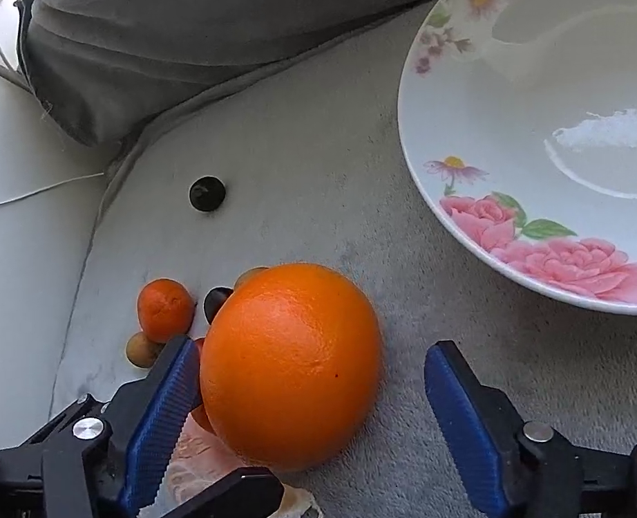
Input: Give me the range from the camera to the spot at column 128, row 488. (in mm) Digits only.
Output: 66
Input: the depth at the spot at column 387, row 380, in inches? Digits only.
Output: 6
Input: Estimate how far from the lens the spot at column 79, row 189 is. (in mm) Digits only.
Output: 458
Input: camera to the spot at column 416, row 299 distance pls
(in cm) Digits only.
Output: 16
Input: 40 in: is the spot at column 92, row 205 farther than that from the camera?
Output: no
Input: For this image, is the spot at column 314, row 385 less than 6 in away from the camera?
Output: yes
